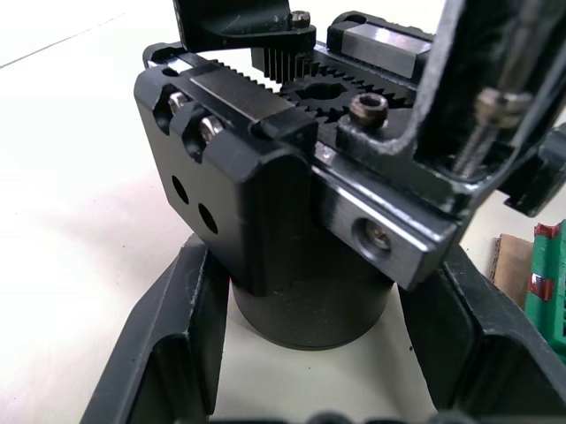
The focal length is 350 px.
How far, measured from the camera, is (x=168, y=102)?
0.212ft

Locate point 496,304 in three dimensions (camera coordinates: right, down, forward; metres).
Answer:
(0.038, 0.017, 0.062)

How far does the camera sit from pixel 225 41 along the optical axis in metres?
0.071

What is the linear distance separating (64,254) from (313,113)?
9.3cm

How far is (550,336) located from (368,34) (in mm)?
79

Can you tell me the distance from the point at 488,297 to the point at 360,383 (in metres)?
0.040

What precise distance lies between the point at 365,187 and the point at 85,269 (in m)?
0.092

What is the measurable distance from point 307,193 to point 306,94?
0.022m

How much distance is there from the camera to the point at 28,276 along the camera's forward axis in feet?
0.341

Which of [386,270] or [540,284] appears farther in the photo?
[540,284]

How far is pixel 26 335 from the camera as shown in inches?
3.64

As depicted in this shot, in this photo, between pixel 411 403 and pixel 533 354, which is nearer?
pixel 533 354

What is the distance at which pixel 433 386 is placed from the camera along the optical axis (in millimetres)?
72

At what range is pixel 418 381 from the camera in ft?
0.279

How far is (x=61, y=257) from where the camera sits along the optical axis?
0.354 ft

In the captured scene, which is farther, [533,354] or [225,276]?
[225,276]

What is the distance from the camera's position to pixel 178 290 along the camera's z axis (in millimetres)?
65

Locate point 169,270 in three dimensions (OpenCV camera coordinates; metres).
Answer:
(-0.023, 0.012, 0.070)

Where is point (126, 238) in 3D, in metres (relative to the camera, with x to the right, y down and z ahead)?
(-0.051, 0.009, 0.112)

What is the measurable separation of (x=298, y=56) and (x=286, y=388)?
77 millimetres

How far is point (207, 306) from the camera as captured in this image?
66 mm
